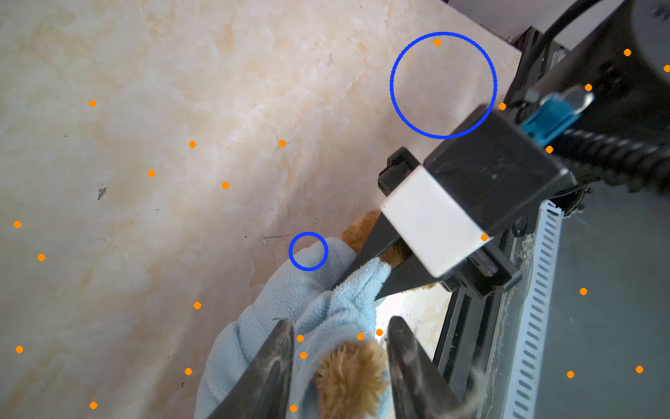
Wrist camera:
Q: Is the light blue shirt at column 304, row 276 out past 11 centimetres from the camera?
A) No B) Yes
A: B
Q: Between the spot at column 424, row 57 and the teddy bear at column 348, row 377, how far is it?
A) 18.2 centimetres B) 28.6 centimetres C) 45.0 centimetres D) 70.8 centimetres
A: C
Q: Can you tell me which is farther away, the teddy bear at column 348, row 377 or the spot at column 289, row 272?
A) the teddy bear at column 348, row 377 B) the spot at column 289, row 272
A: B
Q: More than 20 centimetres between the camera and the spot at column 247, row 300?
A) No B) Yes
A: B
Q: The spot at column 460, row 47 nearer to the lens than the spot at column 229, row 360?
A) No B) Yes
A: A
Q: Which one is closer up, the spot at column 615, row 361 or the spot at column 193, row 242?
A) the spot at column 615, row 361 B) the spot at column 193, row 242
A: B
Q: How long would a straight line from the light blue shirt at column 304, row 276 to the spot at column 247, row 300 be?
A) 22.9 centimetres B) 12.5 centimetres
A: B
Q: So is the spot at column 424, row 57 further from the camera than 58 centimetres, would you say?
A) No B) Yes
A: A
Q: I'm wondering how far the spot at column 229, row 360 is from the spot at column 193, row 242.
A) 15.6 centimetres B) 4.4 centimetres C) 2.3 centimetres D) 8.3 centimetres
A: A
